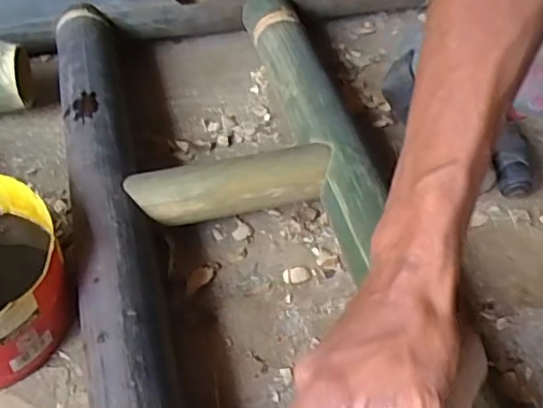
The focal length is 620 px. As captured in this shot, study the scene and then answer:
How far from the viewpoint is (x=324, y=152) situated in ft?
1.86

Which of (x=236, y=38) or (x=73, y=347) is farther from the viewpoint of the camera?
(x=236, y=38)

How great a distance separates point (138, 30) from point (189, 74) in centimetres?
7.8

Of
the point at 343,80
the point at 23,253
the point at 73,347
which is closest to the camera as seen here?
the point at 73,347

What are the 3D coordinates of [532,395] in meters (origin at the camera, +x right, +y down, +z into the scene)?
(0.210, 0.154, 0.499)

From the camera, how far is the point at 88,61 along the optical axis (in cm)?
62.7

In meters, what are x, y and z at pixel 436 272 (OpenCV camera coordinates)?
(0.080, 0.033, 0.300)

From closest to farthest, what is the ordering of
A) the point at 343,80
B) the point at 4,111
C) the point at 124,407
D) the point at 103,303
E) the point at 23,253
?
the point at 124,407 → the point at 103,303 → the point at 23,253 → the point at 4,111 → the point at 343,80

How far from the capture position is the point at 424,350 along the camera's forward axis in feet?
0.94

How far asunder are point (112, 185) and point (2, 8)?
0.30 m

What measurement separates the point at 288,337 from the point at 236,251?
0.10 m

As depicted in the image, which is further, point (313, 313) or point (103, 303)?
point (313, 313)

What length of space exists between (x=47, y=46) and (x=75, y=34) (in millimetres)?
75

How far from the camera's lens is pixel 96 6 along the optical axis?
69.8 cm

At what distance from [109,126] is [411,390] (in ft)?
1.29

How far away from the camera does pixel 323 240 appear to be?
587mm

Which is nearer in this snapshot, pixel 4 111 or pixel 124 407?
pixel 124 407

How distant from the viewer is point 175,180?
54.1cm

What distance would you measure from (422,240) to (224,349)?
0.852ft

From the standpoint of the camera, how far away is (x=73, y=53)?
644 mm

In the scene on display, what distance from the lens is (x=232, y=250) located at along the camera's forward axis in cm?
57.6

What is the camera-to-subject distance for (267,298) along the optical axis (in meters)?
0.55

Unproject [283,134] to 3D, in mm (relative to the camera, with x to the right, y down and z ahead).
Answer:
(13, -77, 677)
